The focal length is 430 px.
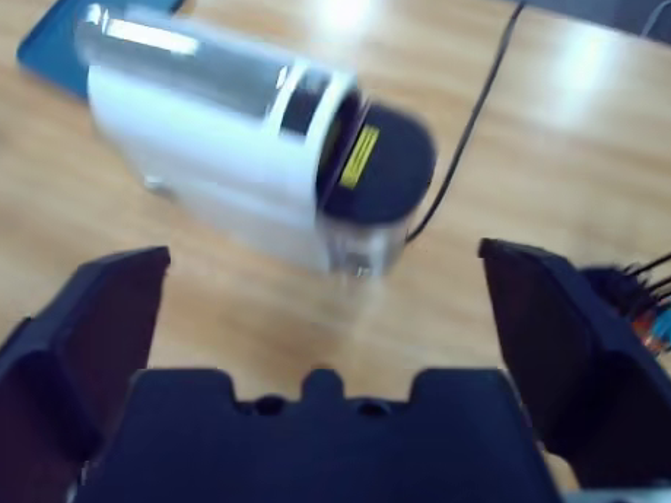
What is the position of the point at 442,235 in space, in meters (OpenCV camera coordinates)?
(0.119, -0.018, 0.488)

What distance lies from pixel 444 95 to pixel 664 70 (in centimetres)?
26.1

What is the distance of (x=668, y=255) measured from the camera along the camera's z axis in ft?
1.52

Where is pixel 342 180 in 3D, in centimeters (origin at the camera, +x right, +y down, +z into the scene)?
(0.5, -5.4, 33.1)

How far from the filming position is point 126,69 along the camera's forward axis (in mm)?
313

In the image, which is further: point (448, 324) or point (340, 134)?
point (448, 324)

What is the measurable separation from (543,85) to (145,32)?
0.45 metres

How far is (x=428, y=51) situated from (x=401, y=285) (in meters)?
0.31

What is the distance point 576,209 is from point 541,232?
4.8 cm

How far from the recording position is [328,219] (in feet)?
1.08

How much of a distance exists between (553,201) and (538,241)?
5.0 centimetres

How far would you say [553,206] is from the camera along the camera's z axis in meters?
0.49

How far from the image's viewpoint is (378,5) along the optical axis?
592 mm

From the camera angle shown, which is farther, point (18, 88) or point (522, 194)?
point (18, 88)

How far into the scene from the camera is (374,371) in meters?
0.45

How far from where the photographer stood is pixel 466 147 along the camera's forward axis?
1.701 feet

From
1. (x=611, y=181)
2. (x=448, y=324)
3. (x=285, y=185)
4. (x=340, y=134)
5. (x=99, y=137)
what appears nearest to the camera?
(x=285, y=185)

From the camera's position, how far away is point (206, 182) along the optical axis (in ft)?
1.22

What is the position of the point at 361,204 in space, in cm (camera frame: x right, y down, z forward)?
(1.9, -3.4, 32.4)

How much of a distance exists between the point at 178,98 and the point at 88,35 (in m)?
0.09

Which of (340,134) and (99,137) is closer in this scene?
(340,134)

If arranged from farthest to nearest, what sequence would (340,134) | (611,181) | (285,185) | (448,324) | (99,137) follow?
(99,137), (611,181), (448,324), (340,134), (285,185)

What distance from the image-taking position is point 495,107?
20.96 inches
